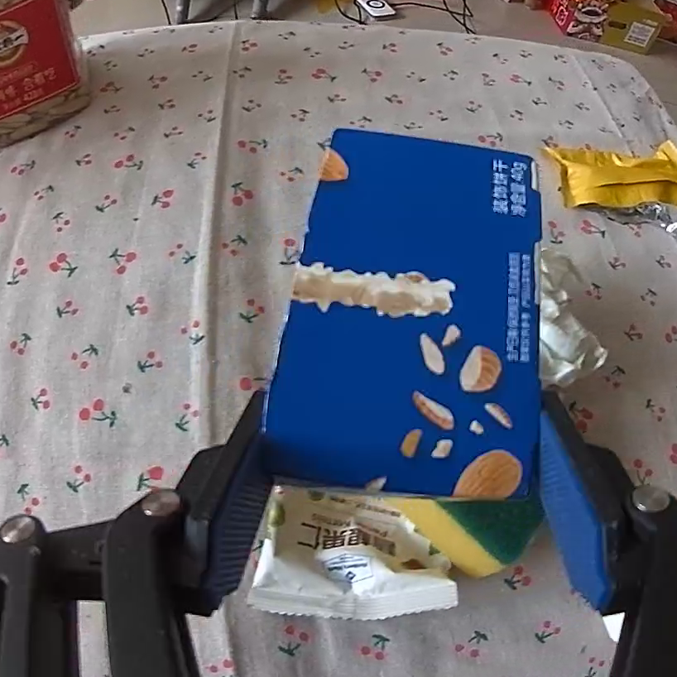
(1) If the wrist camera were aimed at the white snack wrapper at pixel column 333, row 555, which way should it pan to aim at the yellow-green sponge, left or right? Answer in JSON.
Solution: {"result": "right"}
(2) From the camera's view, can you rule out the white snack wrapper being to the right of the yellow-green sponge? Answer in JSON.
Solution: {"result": "yes"}
